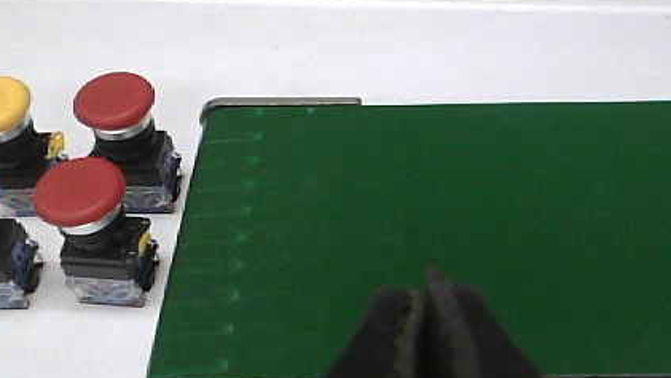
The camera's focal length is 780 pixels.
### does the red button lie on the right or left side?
Left.

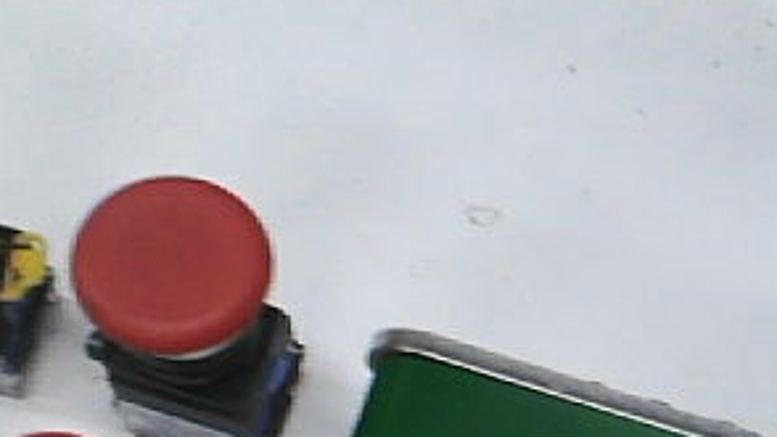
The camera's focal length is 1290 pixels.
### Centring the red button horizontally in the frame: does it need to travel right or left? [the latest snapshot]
Right.

